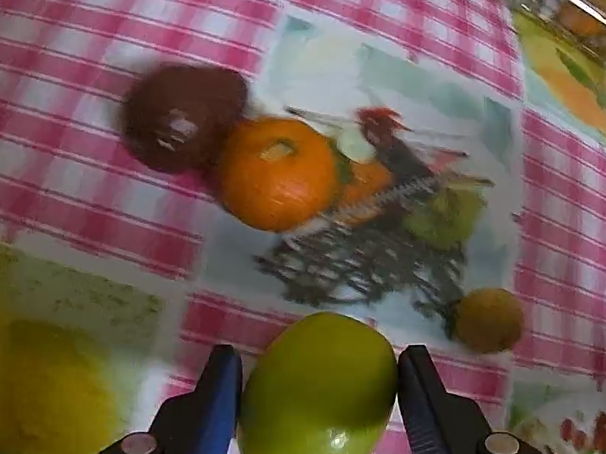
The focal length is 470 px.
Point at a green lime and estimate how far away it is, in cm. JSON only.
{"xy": [318, 413], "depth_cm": 10.4}
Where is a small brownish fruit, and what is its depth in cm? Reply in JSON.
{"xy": [489, 321], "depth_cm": 15.0}
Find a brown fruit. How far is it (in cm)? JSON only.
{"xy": [184, 125], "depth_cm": 12.7}
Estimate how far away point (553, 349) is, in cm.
17.4
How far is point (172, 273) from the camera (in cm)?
13.8
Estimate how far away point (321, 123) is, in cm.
17.0
